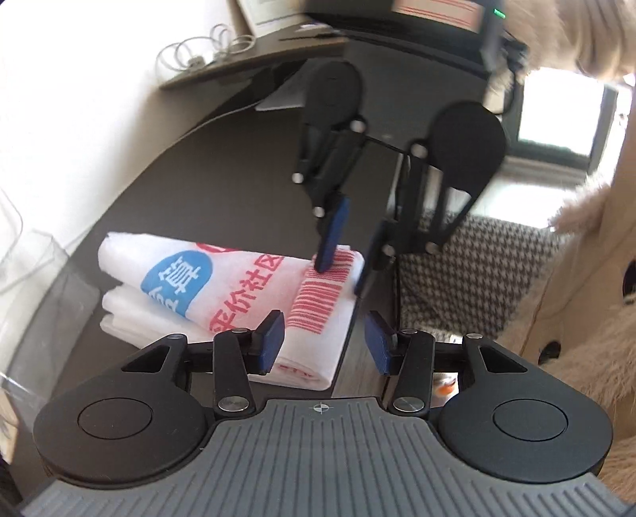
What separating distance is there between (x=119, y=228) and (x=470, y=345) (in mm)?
364

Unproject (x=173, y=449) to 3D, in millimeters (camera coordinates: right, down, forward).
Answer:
(-29, 40, 44)

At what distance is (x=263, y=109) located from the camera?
43.7 centimetres

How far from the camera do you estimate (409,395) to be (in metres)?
0.066

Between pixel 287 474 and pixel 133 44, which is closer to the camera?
pixel 287 474

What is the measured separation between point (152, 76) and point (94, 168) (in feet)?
0.641

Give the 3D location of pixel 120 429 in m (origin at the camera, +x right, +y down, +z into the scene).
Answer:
(-0.044, 0.040, 0.046)

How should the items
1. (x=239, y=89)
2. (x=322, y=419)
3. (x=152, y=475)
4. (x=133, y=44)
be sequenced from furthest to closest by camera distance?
(x=239, y=89), (x=133, y=44), (x=322, y=419), (x=152, y=475)

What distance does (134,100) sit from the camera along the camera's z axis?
39.0 cm

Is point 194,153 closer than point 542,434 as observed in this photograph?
No

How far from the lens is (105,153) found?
0.368 metres

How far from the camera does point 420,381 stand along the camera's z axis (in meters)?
0.072

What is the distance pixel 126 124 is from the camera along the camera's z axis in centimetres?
39.0

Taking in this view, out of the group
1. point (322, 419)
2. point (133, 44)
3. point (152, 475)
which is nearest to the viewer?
point (152, 475)

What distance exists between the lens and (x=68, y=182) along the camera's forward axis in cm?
31.6

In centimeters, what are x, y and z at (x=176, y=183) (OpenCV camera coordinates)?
(-17.9, -8.2, 33.4)

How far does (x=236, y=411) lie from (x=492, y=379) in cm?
6.7

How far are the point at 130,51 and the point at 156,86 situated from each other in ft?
0.300

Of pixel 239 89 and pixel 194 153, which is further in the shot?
pixel 239 89

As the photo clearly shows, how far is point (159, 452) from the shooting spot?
0.042 m

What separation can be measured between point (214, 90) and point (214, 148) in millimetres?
268

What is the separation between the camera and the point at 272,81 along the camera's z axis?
524 millimetres

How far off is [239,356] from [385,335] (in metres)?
0.055
